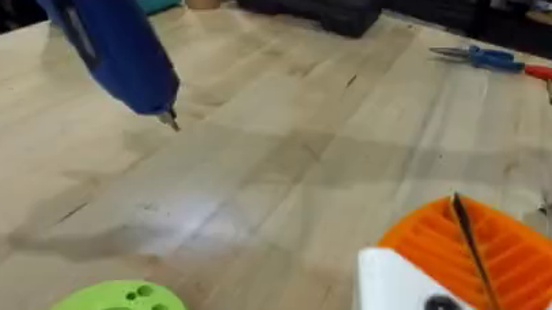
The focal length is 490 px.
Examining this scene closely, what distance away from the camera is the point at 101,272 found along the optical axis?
1.205ft

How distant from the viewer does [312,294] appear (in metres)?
0.362

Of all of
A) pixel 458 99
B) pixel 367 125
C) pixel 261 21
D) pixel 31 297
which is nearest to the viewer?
pixel 31 297

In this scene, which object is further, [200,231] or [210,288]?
[200,231]

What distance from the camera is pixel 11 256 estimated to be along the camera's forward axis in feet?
1.229

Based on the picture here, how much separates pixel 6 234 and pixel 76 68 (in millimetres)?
294

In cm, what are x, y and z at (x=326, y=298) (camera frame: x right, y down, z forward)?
(3.8, 10.6, 35.9)

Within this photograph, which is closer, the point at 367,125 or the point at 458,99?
the point at 367,125

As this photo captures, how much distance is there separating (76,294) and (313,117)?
34.4 cm

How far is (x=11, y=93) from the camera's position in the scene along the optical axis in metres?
0.573

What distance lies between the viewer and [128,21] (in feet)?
0.974

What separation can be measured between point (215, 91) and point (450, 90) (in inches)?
13.27

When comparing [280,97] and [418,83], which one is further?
[418,83]

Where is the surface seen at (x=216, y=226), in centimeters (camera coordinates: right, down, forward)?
(-4.8, 6.0, 41.7)

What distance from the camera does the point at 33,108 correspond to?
21.66 inches

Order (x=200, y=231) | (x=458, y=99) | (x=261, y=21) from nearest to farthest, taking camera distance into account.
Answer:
(x=200, y=231)
(x=458, y=99)
(x=261, y=21)

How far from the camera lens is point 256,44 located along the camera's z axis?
0.771 m

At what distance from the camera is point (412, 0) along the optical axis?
7.356ft

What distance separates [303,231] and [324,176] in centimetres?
8.9

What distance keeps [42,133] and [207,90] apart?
0.189 m

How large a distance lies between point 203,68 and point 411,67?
0.319 meters

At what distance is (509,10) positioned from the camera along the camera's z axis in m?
1.772

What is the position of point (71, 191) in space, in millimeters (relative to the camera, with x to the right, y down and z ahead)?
(-171, 31, 442)
